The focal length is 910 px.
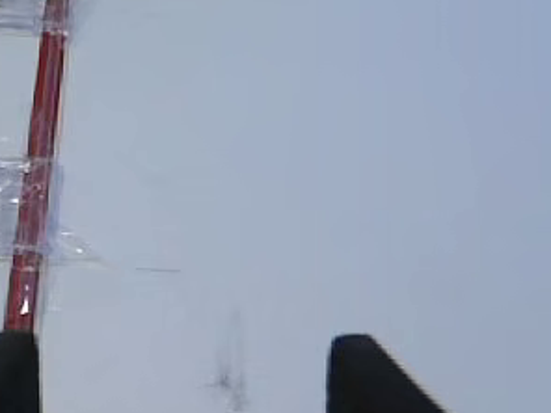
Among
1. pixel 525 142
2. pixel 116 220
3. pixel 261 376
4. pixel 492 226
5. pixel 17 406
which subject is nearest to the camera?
pixel 17 406

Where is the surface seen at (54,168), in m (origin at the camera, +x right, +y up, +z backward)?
(-0.083, 0.014, -0.337)

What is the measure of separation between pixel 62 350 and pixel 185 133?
0.10 meters

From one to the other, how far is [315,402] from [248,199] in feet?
0.26

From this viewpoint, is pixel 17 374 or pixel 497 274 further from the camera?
pixel 497 274

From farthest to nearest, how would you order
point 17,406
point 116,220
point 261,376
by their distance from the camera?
1. point 116,220
2. point 261,376
3. point 17,406

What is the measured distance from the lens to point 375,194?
35.4 cm

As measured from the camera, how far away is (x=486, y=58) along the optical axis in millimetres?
403

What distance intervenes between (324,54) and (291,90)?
0.03 metres

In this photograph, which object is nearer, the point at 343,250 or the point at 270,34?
the point at 343,250

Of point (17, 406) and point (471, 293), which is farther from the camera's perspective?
point (471, 293)

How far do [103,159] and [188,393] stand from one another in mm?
98

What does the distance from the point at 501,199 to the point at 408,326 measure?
0.07m

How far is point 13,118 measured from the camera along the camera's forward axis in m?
0.35

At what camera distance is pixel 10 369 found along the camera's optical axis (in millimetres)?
104

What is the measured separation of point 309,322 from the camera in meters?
0.32

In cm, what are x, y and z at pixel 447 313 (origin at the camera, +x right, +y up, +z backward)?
(6.0, -3.7, -33.1)

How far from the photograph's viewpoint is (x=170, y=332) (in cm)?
31.0

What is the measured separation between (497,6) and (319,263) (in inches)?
6.52

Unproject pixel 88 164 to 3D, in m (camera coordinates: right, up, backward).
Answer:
(-0.071, 0.016, -0.341)

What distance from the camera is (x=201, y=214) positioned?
1.104 feet

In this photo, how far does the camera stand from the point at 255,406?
0.987 ft

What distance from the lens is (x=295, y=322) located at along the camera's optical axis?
319 mm
